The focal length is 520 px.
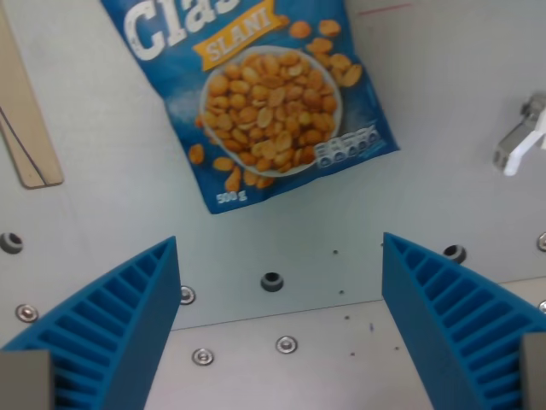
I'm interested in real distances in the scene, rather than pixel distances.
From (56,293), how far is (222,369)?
14.9 cm

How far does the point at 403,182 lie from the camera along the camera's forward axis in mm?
375

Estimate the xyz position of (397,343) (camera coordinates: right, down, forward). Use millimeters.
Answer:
(103, 106, 434)

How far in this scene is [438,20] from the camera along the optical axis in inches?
12.95

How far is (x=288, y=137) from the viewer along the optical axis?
337mm

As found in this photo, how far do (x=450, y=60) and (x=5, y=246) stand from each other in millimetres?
346

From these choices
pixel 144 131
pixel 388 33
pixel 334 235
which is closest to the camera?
pixel 388 33

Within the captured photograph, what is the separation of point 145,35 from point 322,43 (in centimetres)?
10.3

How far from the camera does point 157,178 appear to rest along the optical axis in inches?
14.65

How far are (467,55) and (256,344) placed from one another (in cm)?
27.0

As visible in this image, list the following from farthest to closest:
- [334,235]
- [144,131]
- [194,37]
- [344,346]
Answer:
1. [344,346]
2. [334,235]
3. [144,131]
4. [194,37]

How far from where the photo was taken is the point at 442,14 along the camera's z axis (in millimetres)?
328

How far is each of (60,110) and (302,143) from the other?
0.164 m

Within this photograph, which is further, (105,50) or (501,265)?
(501,265)

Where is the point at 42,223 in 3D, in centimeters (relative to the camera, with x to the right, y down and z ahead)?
(-17.2, 0.5, 38.7)

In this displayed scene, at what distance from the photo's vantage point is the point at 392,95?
34.9cm

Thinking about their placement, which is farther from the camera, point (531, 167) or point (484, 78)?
point (531, 167)

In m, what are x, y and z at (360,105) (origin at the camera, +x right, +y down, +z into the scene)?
(0.054, -0.070, 0.325)

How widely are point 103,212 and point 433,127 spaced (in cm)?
24.4

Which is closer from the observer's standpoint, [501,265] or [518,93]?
[518,93]

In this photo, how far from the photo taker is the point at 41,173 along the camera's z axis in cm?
37.1

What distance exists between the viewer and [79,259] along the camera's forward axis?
0.400 m

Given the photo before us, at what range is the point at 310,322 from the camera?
0.425 m
